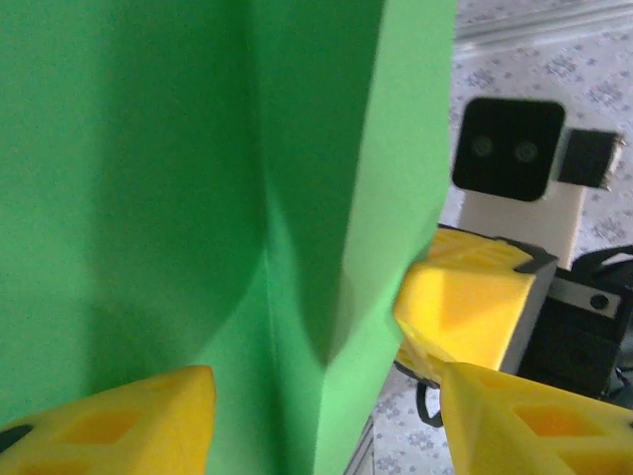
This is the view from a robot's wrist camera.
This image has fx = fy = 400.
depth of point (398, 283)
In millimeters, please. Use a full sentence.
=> The distance between the lens and point (398, 283) is 103 mm.
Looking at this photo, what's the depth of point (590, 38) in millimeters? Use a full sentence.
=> The image puts point (590, 38) at a depth of 650 mm.
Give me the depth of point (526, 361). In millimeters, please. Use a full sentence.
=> Point (526, 361) is at a depth of 157 mm.
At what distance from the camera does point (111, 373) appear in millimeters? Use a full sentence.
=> Point (111, 373) sits 89 mm from the camera.
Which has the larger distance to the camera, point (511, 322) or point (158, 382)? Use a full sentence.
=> In terms of distance to the camera, between point (511, 322) and point (158, 382) the larger belongs to point (511, 322).
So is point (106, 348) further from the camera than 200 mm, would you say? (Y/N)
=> N
